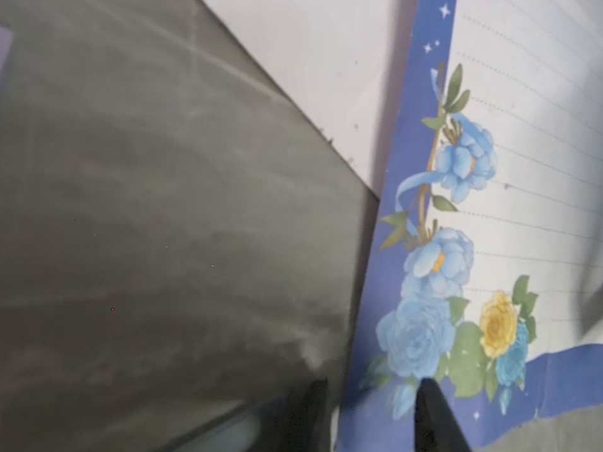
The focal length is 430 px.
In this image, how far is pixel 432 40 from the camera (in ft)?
0.34

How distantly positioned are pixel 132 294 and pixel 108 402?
18 millimetres

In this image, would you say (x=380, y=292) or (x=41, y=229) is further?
(x=380, y=292)

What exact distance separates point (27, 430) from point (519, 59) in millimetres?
141

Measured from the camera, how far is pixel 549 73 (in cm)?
12.6

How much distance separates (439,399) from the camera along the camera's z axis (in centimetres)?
9.0

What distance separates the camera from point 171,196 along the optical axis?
0.09m

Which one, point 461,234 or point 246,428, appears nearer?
point 246,428

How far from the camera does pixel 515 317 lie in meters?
0.13

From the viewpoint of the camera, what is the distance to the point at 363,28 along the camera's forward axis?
96 millimetres

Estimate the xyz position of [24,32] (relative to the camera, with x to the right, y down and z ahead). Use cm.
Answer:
(-4.3, -2.9, 7.3)

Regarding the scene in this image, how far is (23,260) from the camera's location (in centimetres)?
7.8

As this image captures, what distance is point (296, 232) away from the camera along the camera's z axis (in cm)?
9.7

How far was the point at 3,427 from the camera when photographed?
0.264 ft

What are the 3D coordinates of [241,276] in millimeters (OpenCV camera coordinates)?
(-11, 9, 93)

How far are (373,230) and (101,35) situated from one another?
67 millimetres

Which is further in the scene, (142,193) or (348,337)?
(348,337)

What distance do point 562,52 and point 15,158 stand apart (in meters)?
0.15

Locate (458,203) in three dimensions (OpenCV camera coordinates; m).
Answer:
(0.044, -0.006, 0.115)

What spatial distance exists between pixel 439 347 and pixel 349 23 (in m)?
0.08

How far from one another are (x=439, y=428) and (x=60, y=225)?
0.244 feet
